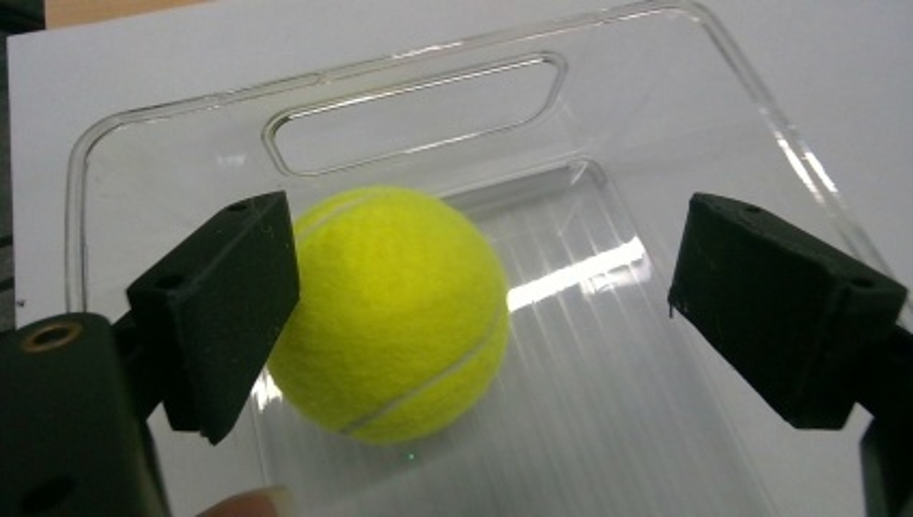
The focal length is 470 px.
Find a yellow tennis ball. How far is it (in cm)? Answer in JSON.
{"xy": [392, 313], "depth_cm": 10.6}
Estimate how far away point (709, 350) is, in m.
0.165
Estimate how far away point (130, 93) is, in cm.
20.0
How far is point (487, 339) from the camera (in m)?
0.117
